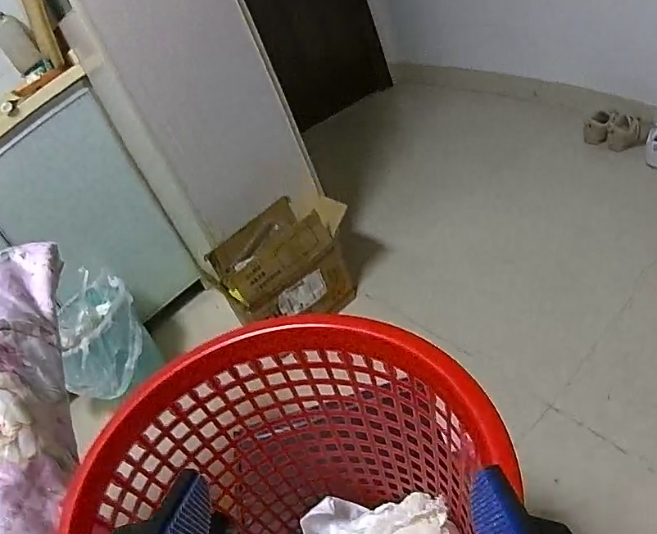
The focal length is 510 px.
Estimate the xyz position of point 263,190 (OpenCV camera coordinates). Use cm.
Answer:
(-15.4, -18.4, 118.8)

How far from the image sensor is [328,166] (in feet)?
6.086

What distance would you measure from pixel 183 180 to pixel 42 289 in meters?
0.622

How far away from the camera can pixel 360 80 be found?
227.6 centimetres

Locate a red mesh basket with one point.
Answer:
[264, 341]

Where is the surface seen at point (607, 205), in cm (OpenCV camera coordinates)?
(75.4, -19.4, 122.7)

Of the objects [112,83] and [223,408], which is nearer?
[223,408]

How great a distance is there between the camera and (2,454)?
0.239m

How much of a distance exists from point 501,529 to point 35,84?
1.329m

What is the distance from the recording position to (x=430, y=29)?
2.037 metres

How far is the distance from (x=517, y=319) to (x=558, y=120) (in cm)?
98.8

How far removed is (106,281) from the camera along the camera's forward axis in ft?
3.979

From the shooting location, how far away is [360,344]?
23.0 centimetres

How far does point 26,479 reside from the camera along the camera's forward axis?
0.234 metres

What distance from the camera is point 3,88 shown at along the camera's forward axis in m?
1.357

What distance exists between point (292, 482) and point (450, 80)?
7.083 ft

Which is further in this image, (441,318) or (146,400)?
(441,318)

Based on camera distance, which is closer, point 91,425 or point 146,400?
point 146,400
